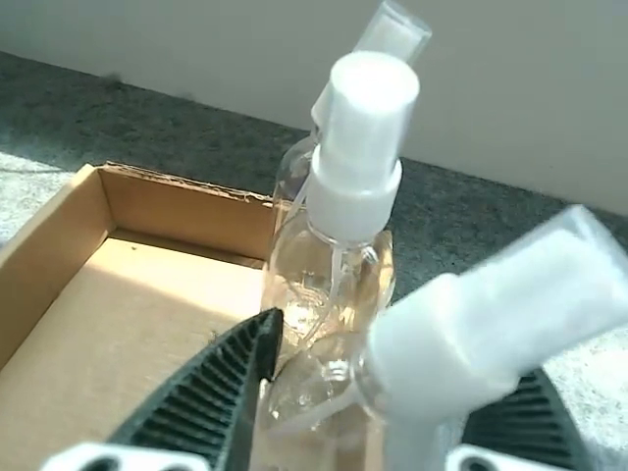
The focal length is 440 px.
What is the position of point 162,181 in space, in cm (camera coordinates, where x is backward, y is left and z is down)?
(-22.1, 8.1, -2.7)

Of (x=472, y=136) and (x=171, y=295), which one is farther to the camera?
(x=472, y=136)

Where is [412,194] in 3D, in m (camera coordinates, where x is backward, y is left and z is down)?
(-0.313, -0.062, -0.029)

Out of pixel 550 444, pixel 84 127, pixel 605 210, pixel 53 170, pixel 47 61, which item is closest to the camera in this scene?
pixel 550 444

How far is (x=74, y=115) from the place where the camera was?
0.32m

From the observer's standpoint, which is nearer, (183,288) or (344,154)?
(344,154)

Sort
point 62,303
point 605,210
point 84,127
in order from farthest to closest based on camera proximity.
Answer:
point 605,210 → point 84,127 → point 62,303

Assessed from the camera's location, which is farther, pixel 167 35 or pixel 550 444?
pixel 167 35

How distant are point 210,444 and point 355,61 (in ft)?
0.26

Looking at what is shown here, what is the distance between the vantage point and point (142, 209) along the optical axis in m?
0.23

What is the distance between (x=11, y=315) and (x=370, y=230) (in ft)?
0.51

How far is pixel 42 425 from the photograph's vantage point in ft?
0.54

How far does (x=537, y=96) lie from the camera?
0.973ft

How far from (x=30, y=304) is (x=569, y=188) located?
1.138 ft

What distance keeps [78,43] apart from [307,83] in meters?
0.19

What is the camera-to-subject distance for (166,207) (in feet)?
0.75

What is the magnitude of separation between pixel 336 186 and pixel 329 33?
23.7cm

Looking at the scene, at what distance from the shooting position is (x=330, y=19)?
11.64 inches

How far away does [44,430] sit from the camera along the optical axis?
0.540 ft

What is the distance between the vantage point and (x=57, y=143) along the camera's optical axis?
0.29 meters

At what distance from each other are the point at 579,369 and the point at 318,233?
18.4cm

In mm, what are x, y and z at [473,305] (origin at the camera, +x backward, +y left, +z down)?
(-88, -29, 14)

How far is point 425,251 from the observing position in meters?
0.27
